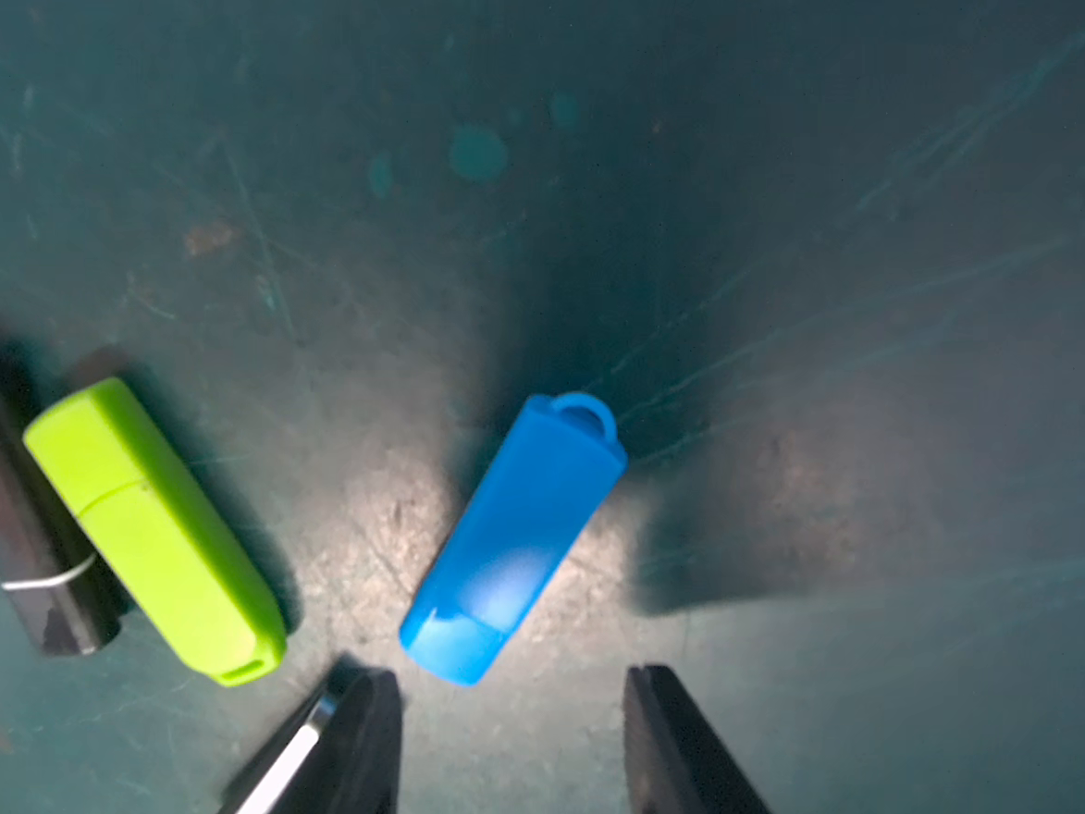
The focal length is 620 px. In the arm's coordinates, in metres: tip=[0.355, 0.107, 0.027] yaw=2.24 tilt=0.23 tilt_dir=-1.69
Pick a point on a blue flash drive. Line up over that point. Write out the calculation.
Blue flash drive: at (511, 538)
Spot straight below the gripper: (512, 661)
Gap right in the image ≈ 0.000 m
Gap up in the image ≈ 0.022 m
Image right, in the arm's axes = (cos(yaw), sin(yaw)) = (cos(2.24), sin(2.24)) = (-0.620, 0.784)
Image up, in the arm's axes = (-sin(yaw), cos(yaw)) = (-0.784, -0.620)
Move = gap right × image right + gap up × image up = 0.000 × (-0.620, 0.784) + 0.022 × (-0.784, -0.620) = (-0.017, -0.014) m
Goal = tip + move = (0.355, 0.107) + (-0.017, -0.014) = (0.338, 0.093) m
Distance to move = √((-0.017)² + (-0.014)²) = 0.022 m
Lined up to begin with (within 0.02 m)? 0.022 ≥ 0.02, so no
